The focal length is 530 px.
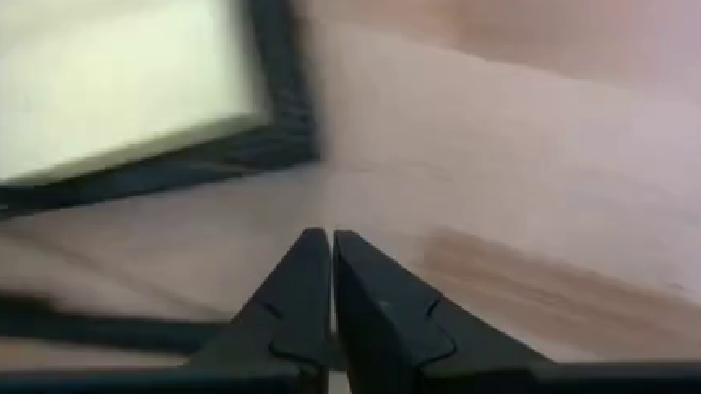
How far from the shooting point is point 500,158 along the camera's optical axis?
136mm

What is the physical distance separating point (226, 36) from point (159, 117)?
1.01 inches

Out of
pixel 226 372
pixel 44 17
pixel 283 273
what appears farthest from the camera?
pixel 44 17

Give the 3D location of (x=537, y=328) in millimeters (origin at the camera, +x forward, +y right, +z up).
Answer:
(135, 45, -32)

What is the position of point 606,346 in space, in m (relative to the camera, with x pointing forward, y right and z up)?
(0.134, 0.060, -0.035)

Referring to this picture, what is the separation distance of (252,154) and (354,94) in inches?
1.25

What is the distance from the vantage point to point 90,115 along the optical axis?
12.5 centimetres

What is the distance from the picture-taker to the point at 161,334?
0.480ft

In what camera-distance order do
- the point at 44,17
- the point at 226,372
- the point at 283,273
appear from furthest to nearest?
the point at 44,17 > the point at 283,273 > the point at 226,372

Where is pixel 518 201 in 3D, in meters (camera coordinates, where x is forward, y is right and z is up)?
(0.136, 0.041, -0.001)

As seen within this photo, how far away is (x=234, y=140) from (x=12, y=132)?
0.192ft

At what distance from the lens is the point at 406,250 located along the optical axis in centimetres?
13.9

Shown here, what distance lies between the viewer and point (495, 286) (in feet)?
0.45

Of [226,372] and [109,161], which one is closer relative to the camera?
[226,372]

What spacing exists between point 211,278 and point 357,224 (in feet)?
0.14

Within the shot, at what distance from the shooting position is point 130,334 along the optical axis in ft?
0.48

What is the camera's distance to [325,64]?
0.463ft

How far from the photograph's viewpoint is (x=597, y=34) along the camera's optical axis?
133 millimetres

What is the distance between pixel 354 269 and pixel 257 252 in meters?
0.06

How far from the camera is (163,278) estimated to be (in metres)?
0.15

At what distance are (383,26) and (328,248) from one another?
7.1cm

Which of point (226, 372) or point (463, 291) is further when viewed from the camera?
point (463, 291)

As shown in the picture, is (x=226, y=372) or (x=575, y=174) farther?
(x=575, y=174)
